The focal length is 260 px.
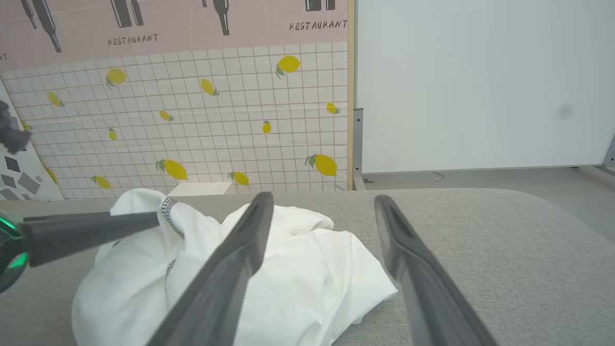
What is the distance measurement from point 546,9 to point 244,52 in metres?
1.077

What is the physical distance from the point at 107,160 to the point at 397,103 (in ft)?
3.907

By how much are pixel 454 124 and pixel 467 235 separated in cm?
88.1

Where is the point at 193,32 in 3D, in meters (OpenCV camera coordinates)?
(-0.355, -0.443, 0.813)

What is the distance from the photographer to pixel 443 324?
0.193 feet

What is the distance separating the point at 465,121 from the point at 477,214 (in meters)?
0.834

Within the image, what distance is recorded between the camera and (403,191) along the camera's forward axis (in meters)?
0.466

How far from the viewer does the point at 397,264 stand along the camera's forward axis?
0.081 meters

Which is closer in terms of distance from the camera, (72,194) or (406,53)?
(406,53)

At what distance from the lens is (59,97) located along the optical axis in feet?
3.046

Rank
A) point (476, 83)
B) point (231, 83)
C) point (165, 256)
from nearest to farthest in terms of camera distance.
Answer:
point (165, 256) → point (231, 83) → point (476, 83)

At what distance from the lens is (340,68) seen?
0.829 m

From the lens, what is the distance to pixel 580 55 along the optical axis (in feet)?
2.991

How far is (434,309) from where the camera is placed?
0.062 metres

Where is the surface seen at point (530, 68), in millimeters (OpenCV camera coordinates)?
(862, -406, 948)

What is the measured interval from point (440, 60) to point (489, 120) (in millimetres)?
340

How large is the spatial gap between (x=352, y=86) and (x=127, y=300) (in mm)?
818

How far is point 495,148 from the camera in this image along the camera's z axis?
1.093m

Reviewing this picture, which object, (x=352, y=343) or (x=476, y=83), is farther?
(x=476, y=83)

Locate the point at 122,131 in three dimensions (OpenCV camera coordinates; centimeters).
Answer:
(-69.3, -15.5, 97.2)

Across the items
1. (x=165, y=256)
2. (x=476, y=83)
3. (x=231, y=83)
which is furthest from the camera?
(x=476, y=83)

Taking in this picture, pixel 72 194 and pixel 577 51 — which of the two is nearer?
pixel 577 51

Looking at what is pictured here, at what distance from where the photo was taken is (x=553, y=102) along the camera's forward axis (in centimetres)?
99.3
